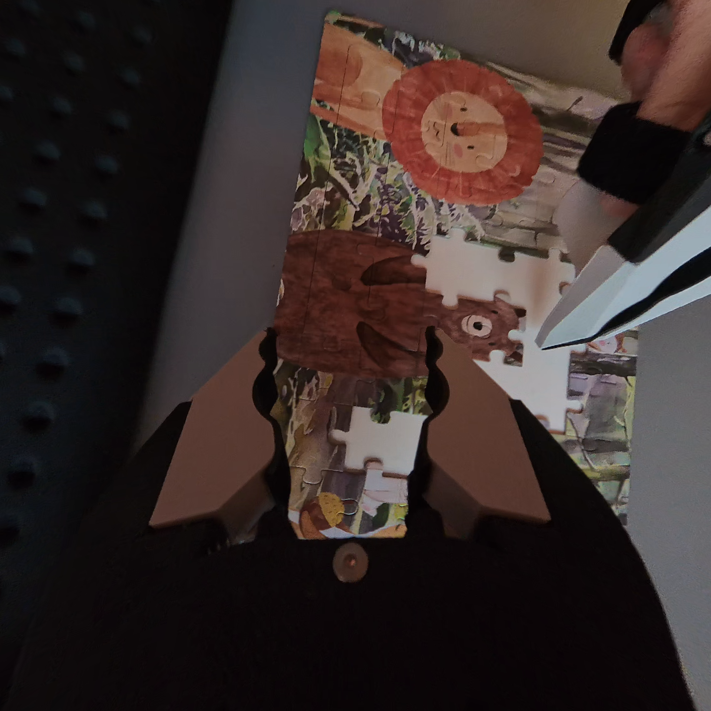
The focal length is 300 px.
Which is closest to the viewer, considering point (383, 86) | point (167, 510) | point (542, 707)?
point (542, 707)

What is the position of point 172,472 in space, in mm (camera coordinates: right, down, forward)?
(-43, 27, 69)

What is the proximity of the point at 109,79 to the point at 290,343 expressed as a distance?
0.460ft

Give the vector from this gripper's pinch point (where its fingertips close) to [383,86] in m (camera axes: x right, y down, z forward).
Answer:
(0.018, -0.142, 0.018)

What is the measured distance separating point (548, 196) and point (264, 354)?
0.192 m

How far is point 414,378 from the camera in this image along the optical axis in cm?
16.3

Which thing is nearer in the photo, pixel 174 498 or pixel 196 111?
pixel 174 498

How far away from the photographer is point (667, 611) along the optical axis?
0.174 metres

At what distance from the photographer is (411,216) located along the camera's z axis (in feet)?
0.554

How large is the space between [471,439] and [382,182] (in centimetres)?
15.0

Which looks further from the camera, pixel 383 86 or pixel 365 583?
pixel 383 86

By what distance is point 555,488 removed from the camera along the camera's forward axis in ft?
0.215

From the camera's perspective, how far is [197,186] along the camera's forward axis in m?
0.154

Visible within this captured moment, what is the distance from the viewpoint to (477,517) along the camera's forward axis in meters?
0.062

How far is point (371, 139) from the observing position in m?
0.169

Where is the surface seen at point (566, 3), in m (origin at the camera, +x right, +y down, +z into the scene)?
(0.136, -0.228, 0.193)

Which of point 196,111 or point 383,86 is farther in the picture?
point 383,86

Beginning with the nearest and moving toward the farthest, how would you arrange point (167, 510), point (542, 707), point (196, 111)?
point (542, 707)
point (167, 510)
point (196, 111)

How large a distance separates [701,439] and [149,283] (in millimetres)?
327

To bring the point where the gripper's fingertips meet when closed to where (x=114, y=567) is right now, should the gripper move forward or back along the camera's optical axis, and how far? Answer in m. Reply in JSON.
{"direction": "back", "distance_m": 0.100}

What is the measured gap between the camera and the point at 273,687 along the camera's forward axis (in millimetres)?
38

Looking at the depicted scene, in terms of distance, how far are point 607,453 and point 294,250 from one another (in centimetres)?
21.4

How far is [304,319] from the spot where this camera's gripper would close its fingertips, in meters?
0.026

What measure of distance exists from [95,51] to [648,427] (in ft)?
1.137

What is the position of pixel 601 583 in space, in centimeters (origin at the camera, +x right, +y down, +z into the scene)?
(4.2, 3.9, 5.1)

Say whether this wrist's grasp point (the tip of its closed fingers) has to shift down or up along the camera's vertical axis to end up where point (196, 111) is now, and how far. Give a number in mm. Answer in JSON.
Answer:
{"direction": "up", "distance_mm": 111}

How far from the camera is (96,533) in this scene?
0.191 feet
